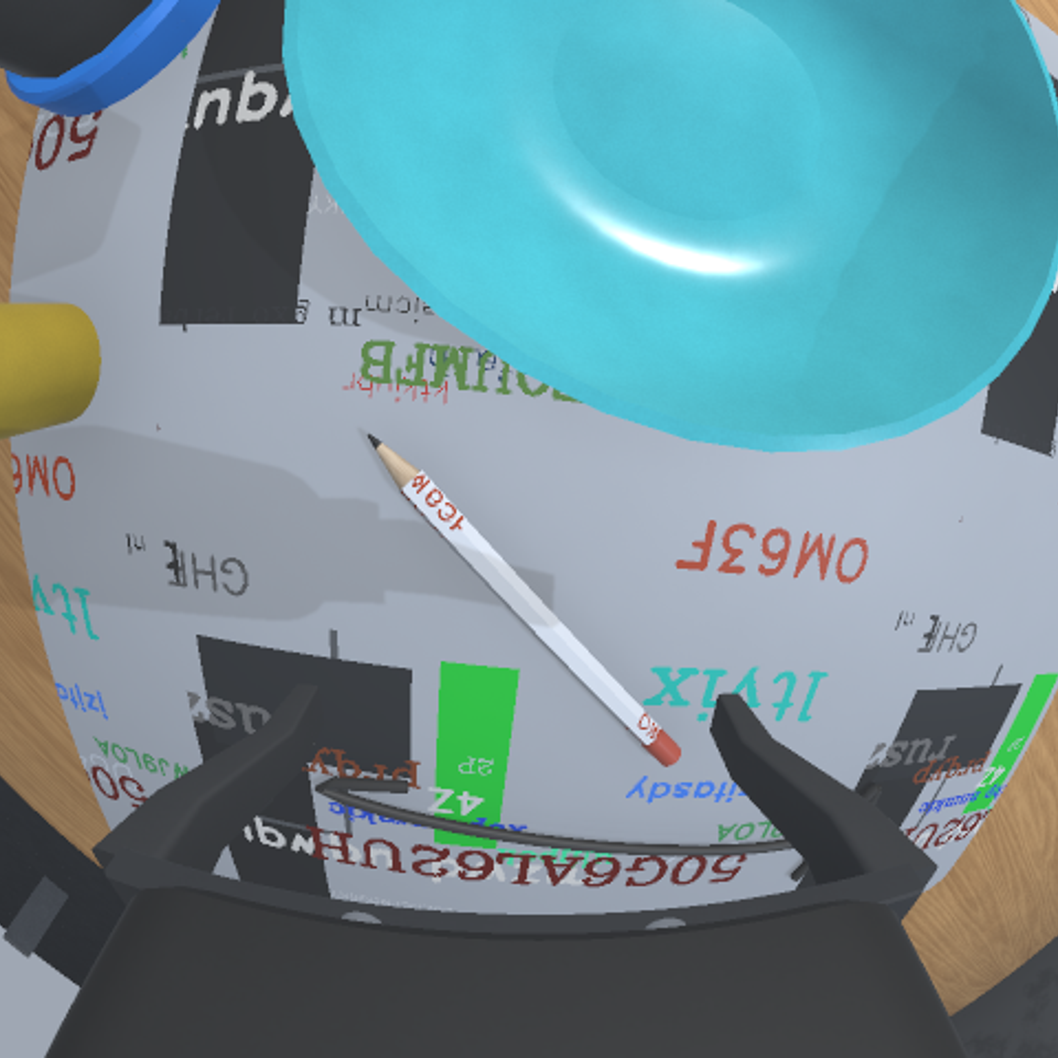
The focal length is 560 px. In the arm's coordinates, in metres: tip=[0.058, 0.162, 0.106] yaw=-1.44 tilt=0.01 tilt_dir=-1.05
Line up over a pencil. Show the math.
Pencil: pixel (525, 602)
Where the gripper would land: (517, 616)
Offset right in the picture ~ 0.001 m
Offset up in the picture ~ 0.008 m
Picture right, in the arm's axes = (cos(yaw), sin(yaw)) = (cos(-1.44), sin(-1.44)) = (0.130, -0.991)
Picture up, in the arm's axes = (-sin(yaw), cos(yaw)) = (0.991, 0.130)
Move = offset right * picture right + offset up * picture up = 0.001 * (0.130, -0.991) + 0.008 * (0.991, 0.130) = (0.008, 0.000) m
Target = tip + move = (0.058, 0.162) + (0.008, 0.000) = (0.066, 0.162) m
Distance to move = sqrt(0.008**2 + 0.000**2) = 0.008 m
Lined up already (within 0.02 m)? 0.008 < 0.02, so yes
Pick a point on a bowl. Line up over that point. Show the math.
Bowl: pixel (704, 197)
Where the gripper would land: (517, 616)
Offset right in the picture ~ 0.044 m
Offset up in the picture ~ 0.117 m
Picture right, in the arm's axes = (cos(yaw), sin(yaw)) = (cos(-1.44), sin(-1.44)) = (0.130, -0.991)
Picture up, in the arm's axes = (-sin(yaw), cos(yaw)) = (0.991, 0.130)
Move = offset right * picture right + offset up * picture up = 0.044 * (0.130, -0.991) + 0.117 * (0.991, 0.130) = (0.122, -0.028) m
Target = tip + move = (0.058, 0.162) + (0.122, -0.028) = (0.180, 0.134) m
Distance to move = sqrt(0.122**2 + (-0.028)**2) = 0.125 m
Lined up already (within 0.02 m)? 0.125 >= 0.02, so no
